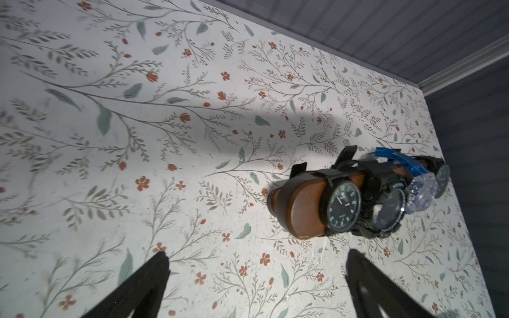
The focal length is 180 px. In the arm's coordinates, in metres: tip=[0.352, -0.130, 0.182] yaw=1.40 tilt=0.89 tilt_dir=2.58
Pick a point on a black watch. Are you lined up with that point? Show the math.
Black watch: at (340, 200)
Where the gripper would land if it went straight down: (202, 238)
Offset right in the picture ≈ 0.074 m
Offset up in the picture ≈ 0.033 m
Picture right, in the arm's axes = (cos(yaw), sin(yaw)) = (cos(1.40), sin(1.40)) = (0.170, 0.985)
Picture up, in the arm's axes = (-sin(yaw), cos(yaw)) = (-0.985, 0.170)
Move = offset right · picture right + offset up · picture up = 0.074 · (0.170, 0.985) + 0.033 · (-0.985, 0.170) = (-0.020, 0.079) m
Target = tip + move = (0.352, -0.130) + (-0.020, 0.079) = (0.332, -0.051) m
Distance to move = √((-0.020)² + 0.079²) = 0.081 m
Lined up (within 0.02 m)? 0.081 ≥ 0.02, so no
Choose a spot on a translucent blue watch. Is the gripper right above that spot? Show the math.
Translucent blue watch: at (423, 186)
Where the gripper would land if it went straight down: (202, 238)
Offset right in the picture ≈ 0.173 m
Offset up in the picture ≈ 0.048 m
Picture right, in the arm's axes = (cos(yaw), sin(yaw)) = (cos(1.40), sin(1.40)) = (0.170, 0.985)
Picture up, in the arm's axes = (-sin(yaw), cos(yaw)) = (-0.985, 0.170)
Move = offset right · picture right + offset up · picture up = 0.173 · (0.170, 0.985) + 0.048 · (-0.985, 0.170) = (-0.018, 0.179) m
Target = tip + move = (0.352, -0.130) + (-0.018, 0.179) = (0.334, 0.049) m
Distance to move = √((-0.018)² + 0.179²) = 0.180 m
Lined up (within 0.02 m)? 0.180 ≥ 0.02, so no
